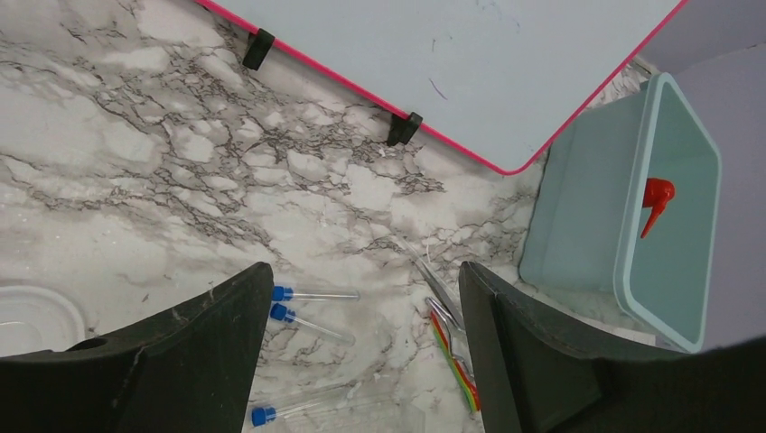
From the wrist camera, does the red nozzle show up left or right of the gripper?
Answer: Right
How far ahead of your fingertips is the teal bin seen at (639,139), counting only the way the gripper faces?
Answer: Approximately 25.9 centimeters
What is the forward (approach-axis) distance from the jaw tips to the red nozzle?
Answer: Approximately 21.8 centimeters
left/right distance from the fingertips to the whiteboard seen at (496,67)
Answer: Right: 11.2 centimeters
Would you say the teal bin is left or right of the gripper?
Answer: Right
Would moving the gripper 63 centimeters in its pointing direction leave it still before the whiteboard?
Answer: No
